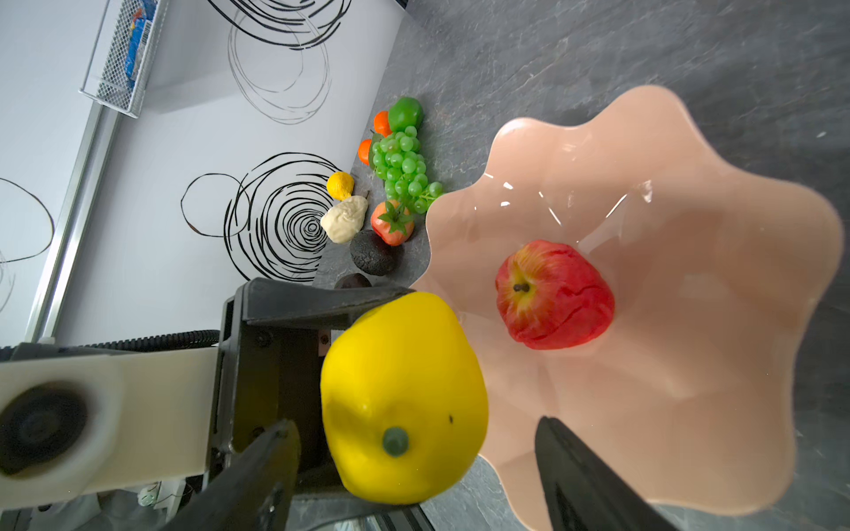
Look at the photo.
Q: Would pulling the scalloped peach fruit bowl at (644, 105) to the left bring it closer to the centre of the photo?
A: yes
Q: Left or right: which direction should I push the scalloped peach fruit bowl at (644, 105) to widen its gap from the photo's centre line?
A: right
